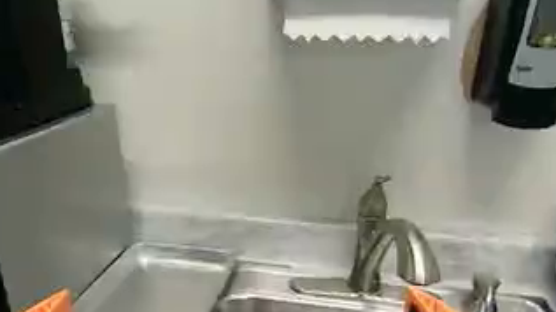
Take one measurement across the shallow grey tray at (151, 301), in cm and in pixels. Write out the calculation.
Physical size: about 22.7 cm
Edges: (87, 291), (209, 311)
Apparent size = sqrt((209 - 87)^2 + (311 - 291)^2) = 124 px
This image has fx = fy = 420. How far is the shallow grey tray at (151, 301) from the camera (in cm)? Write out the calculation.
Depth = focal length * physical size / apparent size = 420 * 22.7 / 124 = 76.9 cm
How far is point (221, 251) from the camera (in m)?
0.889
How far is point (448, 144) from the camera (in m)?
0.737
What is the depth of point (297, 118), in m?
0.779
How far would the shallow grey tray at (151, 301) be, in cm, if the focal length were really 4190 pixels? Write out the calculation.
Depth = focal length * physical size / apparent size = 4190 * 22.7 / 124 = 767.0 cm
